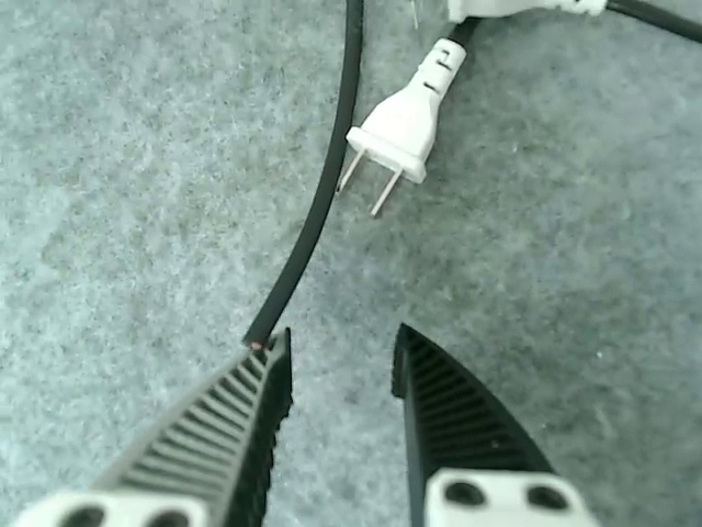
Input: The spot at 13,63 and the spot at 359,407: which one is nearer to the camera?
Output: spot at 359,407
Input: Along the viewing direction, how far away is the spot at 667,146? Answer in millimetres. Leave out the unit.
Output: 134
Input: I want the one farther from the camera, the spot at 670,235 or the spot at 247,73.
Output: spot at 247,73
